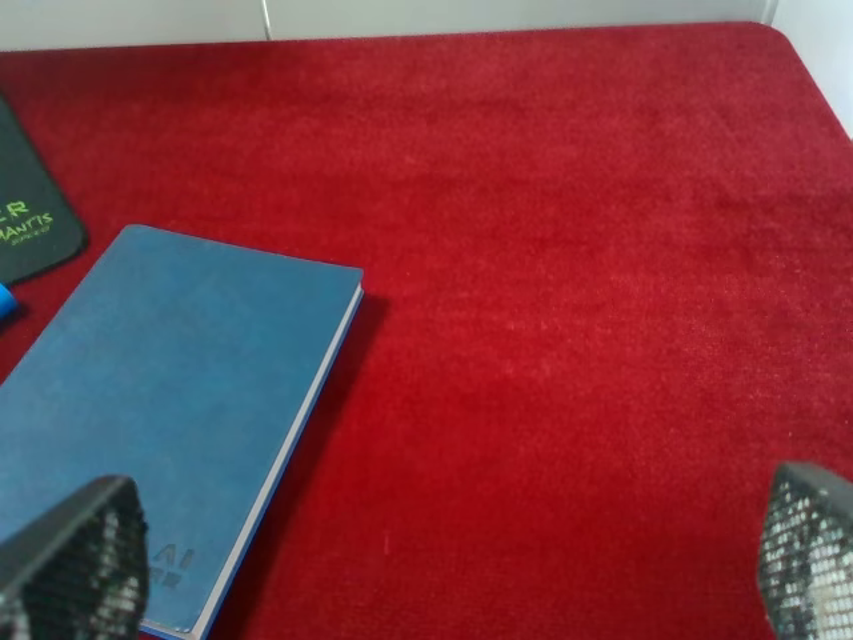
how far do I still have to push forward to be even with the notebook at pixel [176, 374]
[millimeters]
About 284 mm along the axis.

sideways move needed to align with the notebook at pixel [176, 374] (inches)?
It's 4.9 in left.

